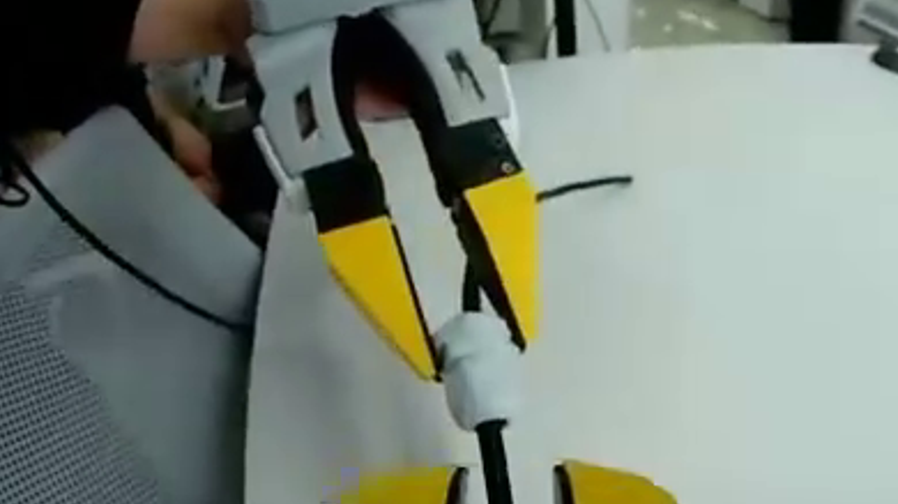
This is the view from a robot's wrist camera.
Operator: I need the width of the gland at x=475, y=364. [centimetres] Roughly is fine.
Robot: about 2 centimetres
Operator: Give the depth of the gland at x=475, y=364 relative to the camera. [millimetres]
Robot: about 130 millimetres
